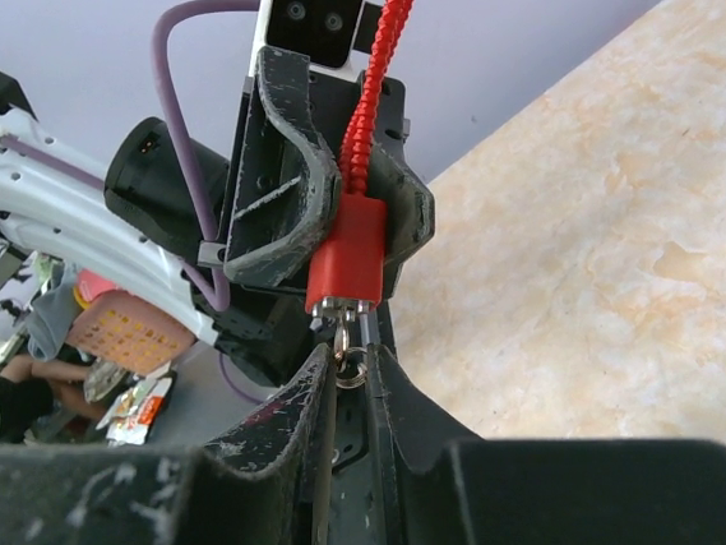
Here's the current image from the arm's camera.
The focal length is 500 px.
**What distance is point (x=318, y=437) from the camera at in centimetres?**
Close to 8.9 centimetres.

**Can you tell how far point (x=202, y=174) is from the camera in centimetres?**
It's roughly 27.2 centimetres from the lens.

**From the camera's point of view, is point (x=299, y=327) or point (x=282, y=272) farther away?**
Point (x=299, y=327), it's more distant.

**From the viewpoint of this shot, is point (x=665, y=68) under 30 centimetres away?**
no

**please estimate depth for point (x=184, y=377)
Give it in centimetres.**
I'd estimate 82.0 centimetres.

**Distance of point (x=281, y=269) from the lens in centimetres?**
The depth is 17.1 centimetres.

